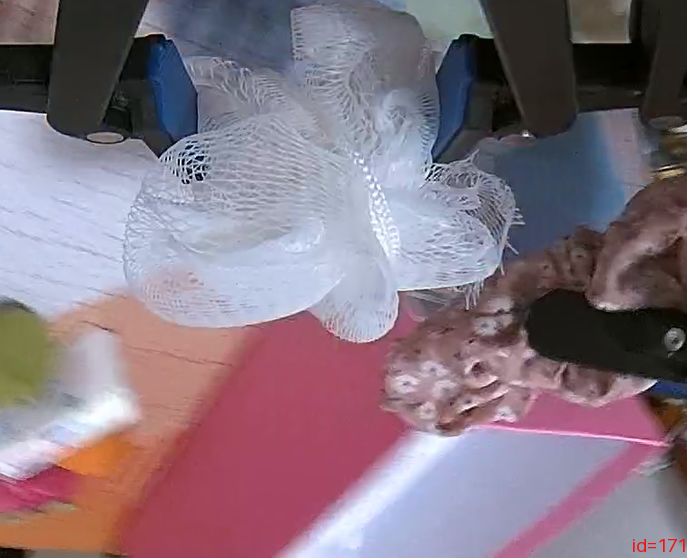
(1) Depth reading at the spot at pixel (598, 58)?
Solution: 9.1 cm.
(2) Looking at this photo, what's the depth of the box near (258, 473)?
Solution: 31.1 cm.
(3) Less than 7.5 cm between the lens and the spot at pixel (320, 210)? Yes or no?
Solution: No.
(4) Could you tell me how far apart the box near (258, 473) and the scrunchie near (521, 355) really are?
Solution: 17.0 cm.
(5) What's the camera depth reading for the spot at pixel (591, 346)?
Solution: 15.8 cm.
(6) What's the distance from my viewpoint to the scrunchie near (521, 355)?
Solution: 18.6 cm.
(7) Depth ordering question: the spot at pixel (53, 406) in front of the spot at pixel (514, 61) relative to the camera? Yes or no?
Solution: No.
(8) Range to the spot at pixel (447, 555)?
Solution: 45.6 cm.
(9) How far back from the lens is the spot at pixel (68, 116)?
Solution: 9.2 cm.
